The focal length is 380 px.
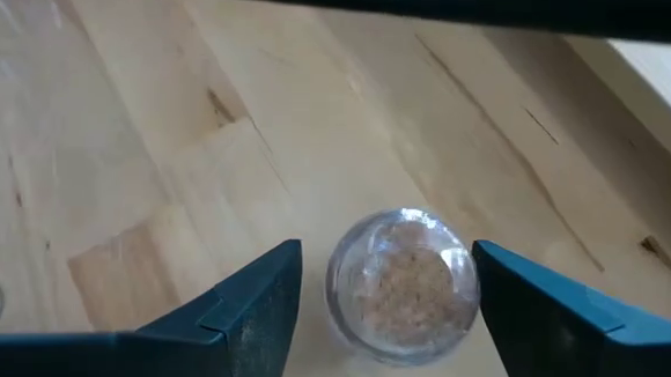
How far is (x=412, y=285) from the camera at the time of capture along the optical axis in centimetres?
8.7

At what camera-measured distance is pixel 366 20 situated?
0.18 meters

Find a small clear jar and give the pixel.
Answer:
[404,285]

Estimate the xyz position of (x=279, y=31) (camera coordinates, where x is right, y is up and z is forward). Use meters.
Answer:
(-0.026, 0.074, 0.178)

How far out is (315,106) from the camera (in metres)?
0.17

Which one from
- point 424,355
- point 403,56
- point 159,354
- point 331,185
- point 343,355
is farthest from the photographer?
point 403,56

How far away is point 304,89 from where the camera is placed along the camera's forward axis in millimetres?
169

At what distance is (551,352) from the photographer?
0.223 feet

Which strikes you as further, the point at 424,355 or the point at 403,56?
the point at 403,56

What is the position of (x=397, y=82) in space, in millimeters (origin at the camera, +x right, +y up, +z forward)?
(29, 49, 171)

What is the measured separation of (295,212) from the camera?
151 millimetres

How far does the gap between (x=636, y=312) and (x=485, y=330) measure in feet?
0.28

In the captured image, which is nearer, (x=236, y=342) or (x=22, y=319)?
(x=236, y=342)

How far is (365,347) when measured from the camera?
3.46 inches

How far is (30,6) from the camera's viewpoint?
0.589 feet

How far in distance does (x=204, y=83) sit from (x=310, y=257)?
9.1 cm

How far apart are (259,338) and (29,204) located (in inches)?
5.24

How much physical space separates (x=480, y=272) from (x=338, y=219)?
0.07m
